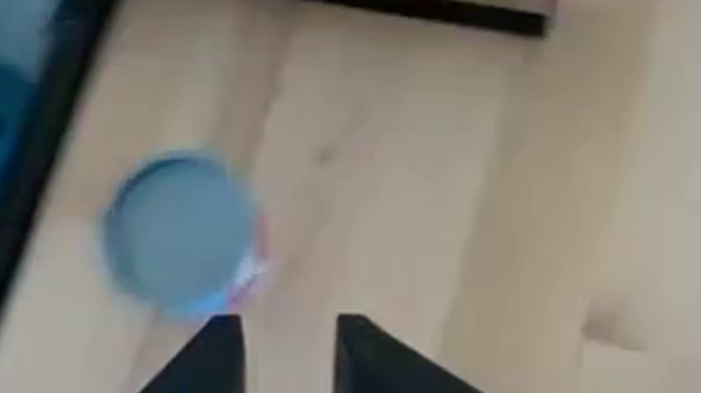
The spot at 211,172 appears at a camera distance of 29.9 cm.
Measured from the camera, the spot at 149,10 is 36.6 cm away.
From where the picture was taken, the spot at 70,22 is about 36.6 cm away.
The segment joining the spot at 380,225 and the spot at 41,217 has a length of 15.7 cm.
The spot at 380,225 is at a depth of 31.2 cm.
